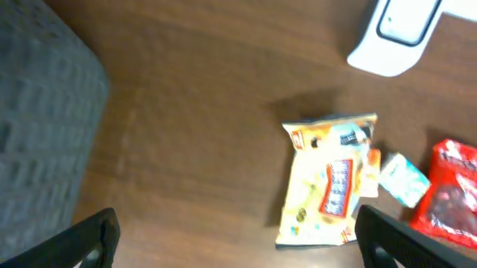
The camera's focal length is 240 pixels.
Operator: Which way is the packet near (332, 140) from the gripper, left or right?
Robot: right
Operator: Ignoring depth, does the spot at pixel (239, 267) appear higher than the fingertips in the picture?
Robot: no
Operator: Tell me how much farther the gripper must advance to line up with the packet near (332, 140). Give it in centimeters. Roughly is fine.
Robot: 23 centimeters
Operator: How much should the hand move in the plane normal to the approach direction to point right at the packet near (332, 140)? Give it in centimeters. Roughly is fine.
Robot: right: 13 centimeters; down: 9 centimeters
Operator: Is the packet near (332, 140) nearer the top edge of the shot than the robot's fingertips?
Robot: yes
